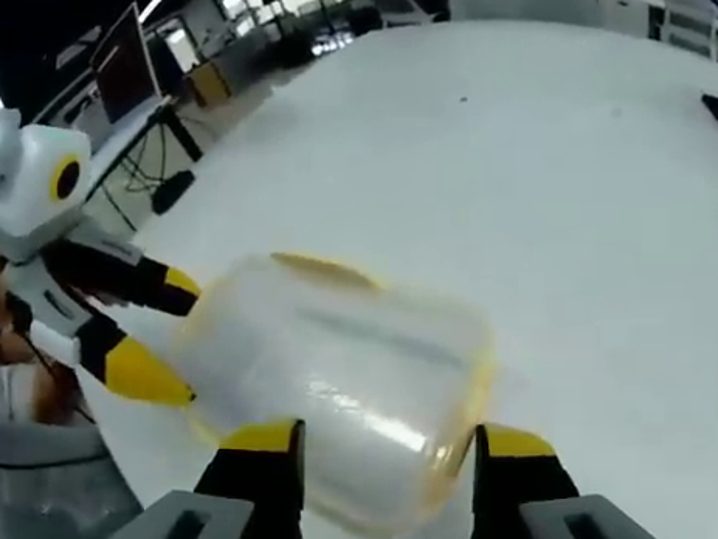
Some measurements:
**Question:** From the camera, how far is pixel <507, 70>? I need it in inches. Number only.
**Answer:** 16.3

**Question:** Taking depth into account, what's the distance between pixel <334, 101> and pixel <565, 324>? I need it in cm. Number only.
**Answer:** 50.4

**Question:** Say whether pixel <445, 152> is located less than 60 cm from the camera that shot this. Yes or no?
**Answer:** yes

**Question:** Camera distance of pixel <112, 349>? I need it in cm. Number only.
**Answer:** 12.4

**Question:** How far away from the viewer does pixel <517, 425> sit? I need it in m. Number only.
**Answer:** 0.154

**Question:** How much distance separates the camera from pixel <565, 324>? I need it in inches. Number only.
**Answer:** 7.0

